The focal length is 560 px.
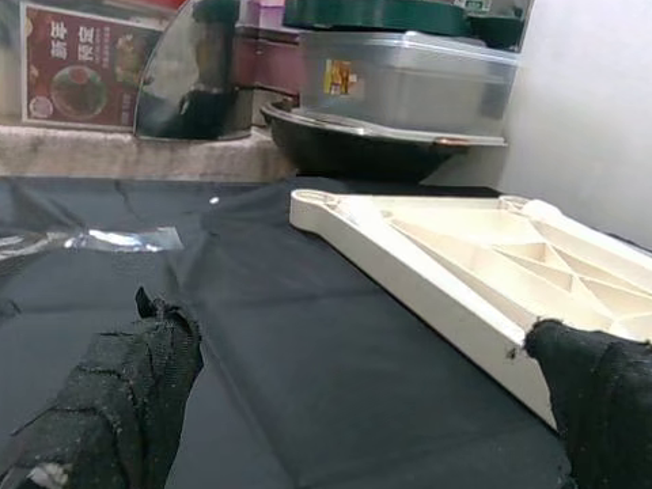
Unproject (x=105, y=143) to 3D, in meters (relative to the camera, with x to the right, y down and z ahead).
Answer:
(-0.379, -0.174, 0.955)

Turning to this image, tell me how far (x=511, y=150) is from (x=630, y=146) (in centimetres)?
20.3

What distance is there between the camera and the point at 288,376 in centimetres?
34.5

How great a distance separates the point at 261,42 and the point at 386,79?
42.6 centimetres

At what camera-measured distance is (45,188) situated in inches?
24.96

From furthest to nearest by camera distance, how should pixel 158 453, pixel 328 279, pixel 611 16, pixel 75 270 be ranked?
1. pixel 611 16
2. pixel 328 279
3. pixel 75 270
4. pixel 158 453

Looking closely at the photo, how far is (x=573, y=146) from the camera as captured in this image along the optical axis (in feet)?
2.79

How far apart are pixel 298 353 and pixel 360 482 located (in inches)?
4.62

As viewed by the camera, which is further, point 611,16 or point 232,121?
point 232,121

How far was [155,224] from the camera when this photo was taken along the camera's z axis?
1.841 ft

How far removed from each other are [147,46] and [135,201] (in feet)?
1.47

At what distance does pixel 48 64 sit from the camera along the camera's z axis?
0.90 metres

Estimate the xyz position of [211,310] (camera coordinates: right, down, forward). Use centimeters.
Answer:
(-8.5, 4.9, 40.8)

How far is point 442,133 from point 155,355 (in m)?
0.81

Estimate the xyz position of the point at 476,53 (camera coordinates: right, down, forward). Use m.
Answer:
(0.229, -0.291, 0.842)

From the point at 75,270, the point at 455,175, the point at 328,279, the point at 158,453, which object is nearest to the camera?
the point at 158,453

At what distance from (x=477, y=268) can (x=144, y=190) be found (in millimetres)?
407

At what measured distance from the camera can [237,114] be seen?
3.681 ft

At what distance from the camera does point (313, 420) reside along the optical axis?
309 millimetres

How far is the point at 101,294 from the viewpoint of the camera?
16.00 inches

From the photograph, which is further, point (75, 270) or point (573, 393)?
point (75, 270)

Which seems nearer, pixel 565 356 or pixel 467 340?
pixel 565 356

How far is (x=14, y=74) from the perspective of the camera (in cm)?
89.3
